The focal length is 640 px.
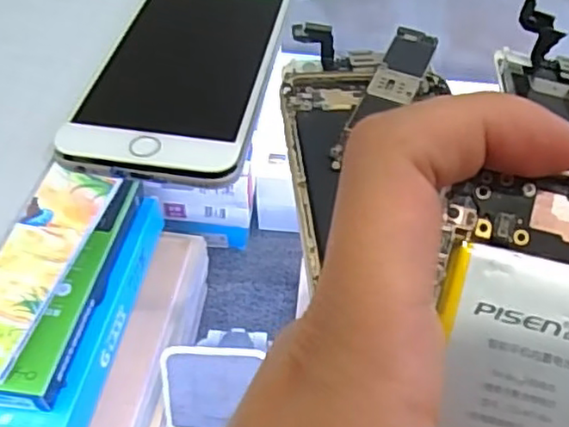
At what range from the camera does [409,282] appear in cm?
9.9

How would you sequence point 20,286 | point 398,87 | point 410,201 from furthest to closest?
point 20,286, point 398,87, point 410,201

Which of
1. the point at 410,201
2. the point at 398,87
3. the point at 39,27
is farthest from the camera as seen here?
the point at 39,27

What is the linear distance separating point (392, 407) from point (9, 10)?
0.281 m

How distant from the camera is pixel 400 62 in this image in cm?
25.3

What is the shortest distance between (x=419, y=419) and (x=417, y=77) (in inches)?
6.97

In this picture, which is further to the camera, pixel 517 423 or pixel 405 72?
pixel 405 72

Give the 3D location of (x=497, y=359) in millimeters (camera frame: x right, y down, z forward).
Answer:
(41, 28, 119)

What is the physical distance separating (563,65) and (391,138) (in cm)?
19.9

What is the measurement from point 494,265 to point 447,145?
1.16 inches

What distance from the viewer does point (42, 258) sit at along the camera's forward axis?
1.314ft

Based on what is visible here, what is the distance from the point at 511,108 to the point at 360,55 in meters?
0.167

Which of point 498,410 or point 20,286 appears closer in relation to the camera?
point 498,410

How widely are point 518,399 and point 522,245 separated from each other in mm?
29

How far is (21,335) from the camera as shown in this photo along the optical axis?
375 millimetres

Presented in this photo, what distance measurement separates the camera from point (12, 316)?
0.380 m

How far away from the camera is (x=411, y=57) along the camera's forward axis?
25.4cm

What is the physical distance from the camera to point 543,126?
10.9 cm

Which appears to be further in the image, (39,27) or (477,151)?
(39,27)

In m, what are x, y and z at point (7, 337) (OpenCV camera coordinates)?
(-0.150, 0.068, 0.371)

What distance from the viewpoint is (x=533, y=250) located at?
0.121 meters

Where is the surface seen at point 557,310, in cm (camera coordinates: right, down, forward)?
(5.2, 1.9, 11.9)

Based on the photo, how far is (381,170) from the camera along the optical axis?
103mm
